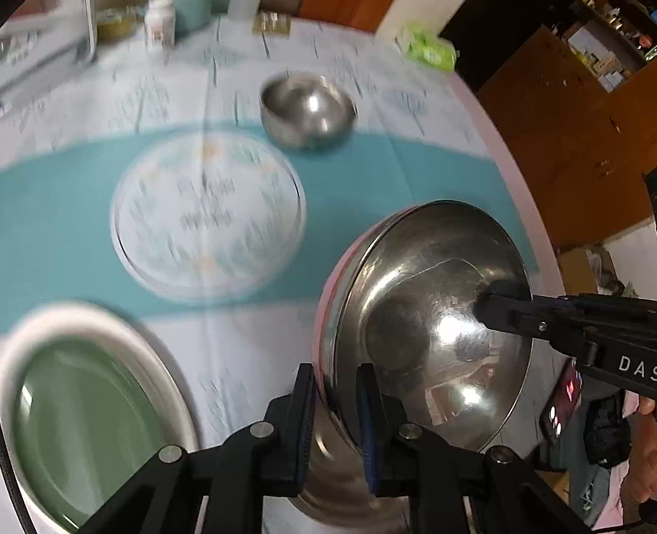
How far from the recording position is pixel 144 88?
0.305 m

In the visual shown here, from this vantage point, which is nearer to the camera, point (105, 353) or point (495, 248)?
point (495, 248)

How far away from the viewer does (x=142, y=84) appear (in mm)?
307

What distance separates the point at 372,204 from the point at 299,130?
0.388ft

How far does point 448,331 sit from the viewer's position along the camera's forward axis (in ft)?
0.527

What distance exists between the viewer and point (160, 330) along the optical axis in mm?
220

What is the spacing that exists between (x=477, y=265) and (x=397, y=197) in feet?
0.708

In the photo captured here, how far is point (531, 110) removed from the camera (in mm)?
1400

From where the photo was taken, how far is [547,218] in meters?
1.456

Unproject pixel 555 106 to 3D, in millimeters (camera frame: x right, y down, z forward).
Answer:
(1347, -1022, 1227)

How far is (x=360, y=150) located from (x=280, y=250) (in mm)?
183

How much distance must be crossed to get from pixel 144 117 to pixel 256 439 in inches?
15.17

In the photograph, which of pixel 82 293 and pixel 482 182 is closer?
pixel 82 293

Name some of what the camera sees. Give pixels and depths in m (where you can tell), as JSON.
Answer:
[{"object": "tablecloth", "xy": [67, 240]}, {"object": "patterned plate", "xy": [208, 216], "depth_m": 0.272}, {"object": "green-centred plate", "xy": [86, 415], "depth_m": 0.161}, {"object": "steel bowl", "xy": [432, 337], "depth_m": 0.160}]

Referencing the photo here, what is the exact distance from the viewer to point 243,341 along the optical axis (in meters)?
0.241

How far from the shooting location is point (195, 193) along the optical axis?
276 mm

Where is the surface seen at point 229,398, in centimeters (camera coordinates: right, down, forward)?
(-8.2, 10.6, 21.9)

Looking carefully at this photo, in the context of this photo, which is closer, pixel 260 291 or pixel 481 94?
pixel 260 291
